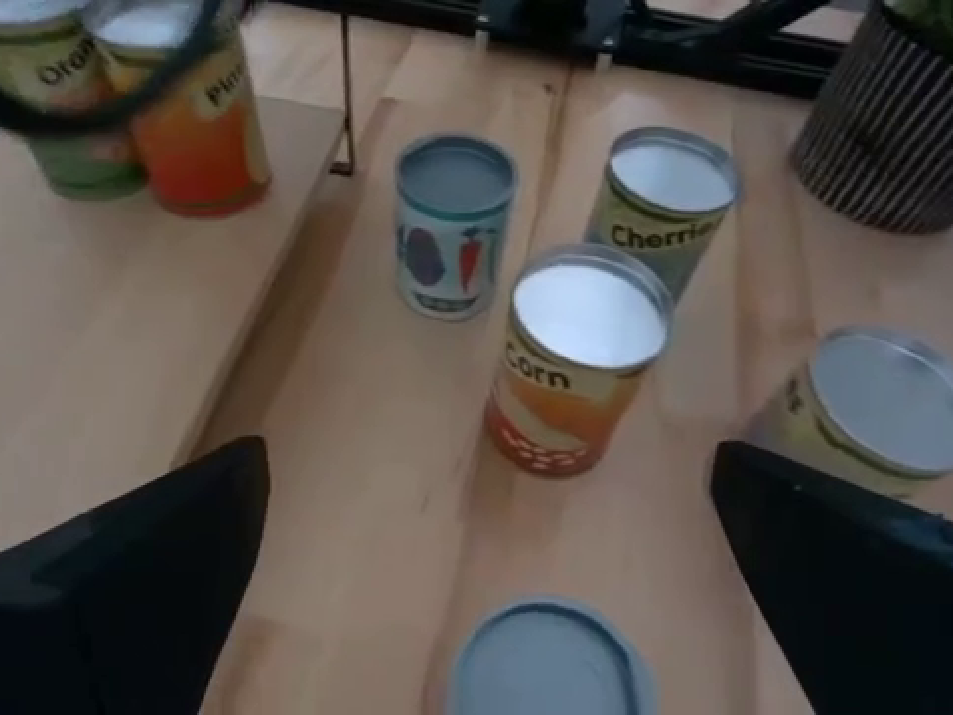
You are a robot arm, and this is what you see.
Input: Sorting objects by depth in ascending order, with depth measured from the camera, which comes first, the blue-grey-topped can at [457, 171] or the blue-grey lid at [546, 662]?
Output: the blue-grey lid
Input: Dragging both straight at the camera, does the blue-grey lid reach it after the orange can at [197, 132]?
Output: no
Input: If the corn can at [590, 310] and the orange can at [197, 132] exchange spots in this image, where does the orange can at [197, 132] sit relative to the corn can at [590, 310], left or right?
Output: right
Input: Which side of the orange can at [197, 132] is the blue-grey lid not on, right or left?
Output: left
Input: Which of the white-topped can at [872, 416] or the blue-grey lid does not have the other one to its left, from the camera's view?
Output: the blue-grey lid
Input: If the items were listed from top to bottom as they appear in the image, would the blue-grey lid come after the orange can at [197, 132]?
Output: yes
